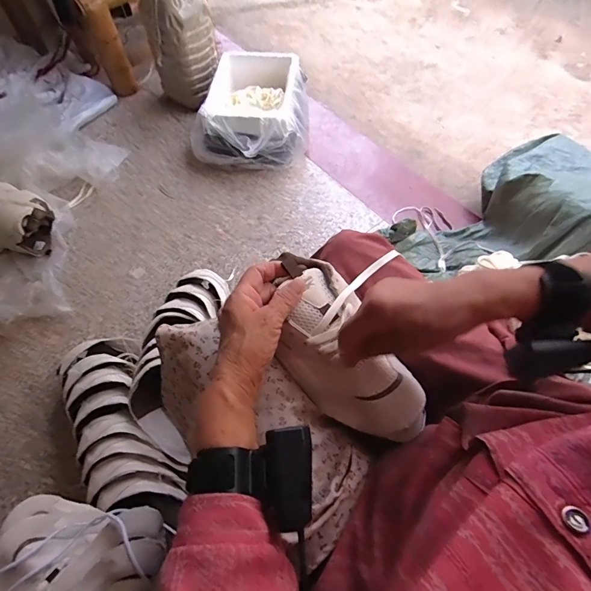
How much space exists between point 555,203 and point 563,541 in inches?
30.31

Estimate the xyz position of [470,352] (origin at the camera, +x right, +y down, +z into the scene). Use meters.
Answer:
(0.187, 0.061, 0.392)

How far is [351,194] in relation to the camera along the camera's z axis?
110.3 centimetres

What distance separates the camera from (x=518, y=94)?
1.543 metres

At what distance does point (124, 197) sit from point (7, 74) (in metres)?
0.787

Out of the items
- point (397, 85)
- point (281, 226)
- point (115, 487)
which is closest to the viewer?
point (115, 487)

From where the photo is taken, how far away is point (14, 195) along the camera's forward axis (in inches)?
37.74

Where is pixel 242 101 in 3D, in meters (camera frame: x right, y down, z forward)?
(-0.169, -0.615, 1.162)

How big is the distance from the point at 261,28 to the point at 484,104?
1047 millimetres

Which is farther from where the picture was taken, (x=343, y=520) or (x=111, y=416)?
(x=111, y=416)

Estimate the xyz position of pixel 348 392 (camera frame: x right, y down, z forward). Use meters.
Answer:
(0.052, 0.095, 0.361)

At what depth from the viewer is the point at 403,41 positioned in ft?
5.745

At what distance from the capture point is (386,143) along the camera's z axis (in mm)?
1295

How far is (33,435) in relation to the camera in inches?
29.83

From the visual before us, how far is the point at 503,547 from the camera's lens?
0.193m

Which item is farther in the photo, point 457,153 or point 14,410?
point 457,153

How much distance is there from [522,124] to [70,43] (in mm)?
1782

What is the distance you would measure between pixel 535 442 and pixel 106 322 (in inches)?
34.99

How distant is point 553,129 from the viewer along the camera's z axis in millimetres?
1450

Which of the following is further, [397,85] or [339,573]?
[397,85]

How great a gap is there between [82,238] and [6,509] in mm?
658

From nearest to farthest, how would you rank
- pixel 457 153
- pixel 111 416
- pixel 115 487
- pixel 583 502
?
pixel 583 502 → pixel 115 487 → pixel 111 416 → pixel 457 153

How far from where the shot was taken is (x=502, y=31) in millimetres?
1919
